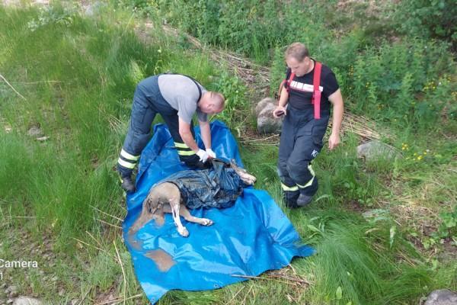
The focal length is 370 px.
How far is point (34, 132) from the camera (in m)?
4.504
